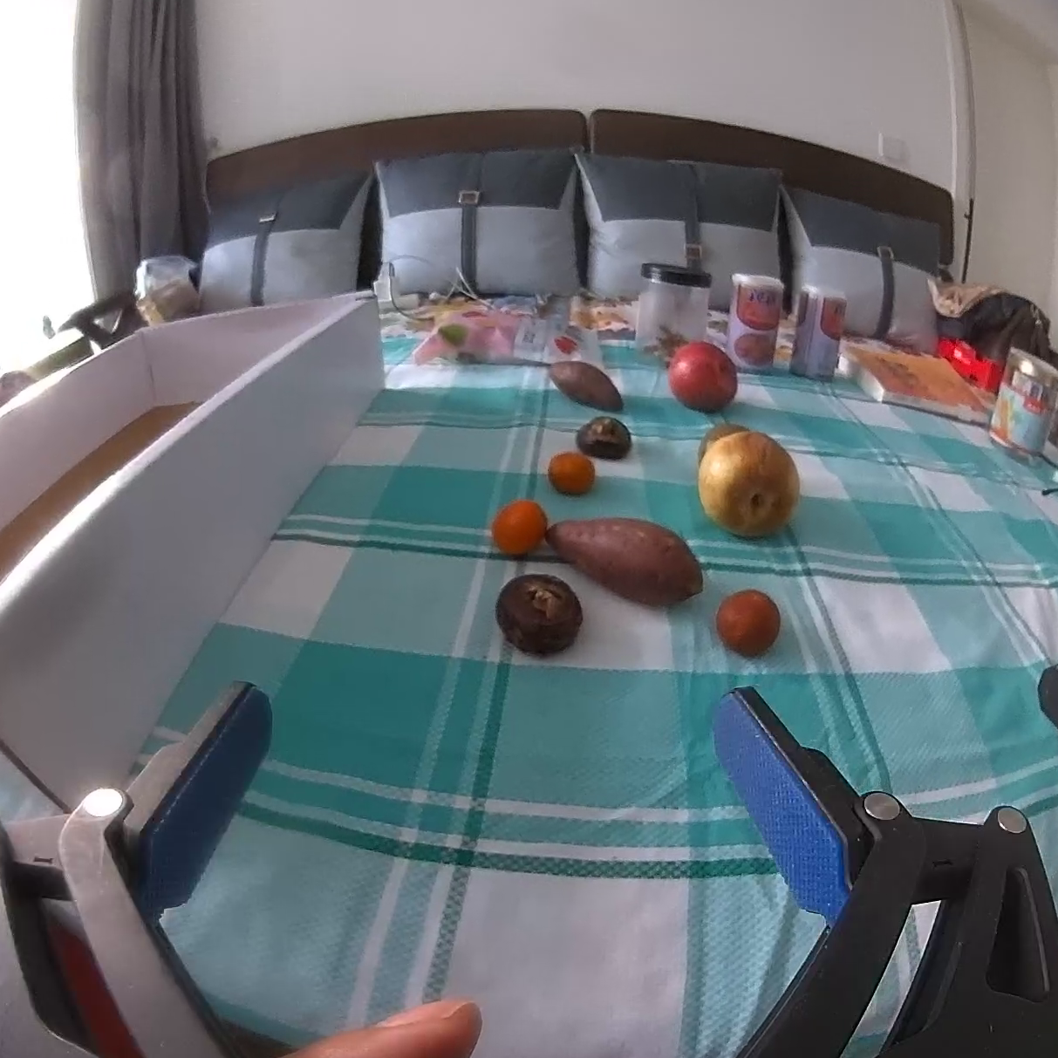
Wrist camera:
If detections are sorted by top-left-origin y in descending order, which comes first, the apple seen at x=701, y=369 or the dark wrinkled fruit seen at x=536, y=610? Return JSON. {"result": "the dark wrinkled fruit"}
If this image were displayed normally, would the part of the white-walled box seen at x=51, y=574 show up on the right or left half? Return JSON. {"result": "left"}
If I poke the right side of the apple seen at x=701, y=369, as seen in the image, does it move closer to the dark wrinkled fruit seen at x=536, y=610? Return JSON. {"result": "yes"}
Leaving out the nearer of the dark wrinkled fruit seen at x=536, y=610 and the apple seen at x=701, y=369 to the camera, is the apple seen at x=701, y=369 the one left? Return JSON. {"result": "yes"}
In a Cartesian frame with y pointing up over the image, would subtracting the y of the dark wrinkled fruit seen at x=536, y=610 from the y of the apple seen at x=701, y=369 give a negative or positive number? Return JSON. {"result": "positive"}
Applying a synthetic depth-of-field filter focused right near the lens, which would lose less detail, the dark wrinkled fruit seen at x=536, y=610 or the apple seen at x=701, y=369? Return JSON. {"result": "the dark wrinkled fruit"}
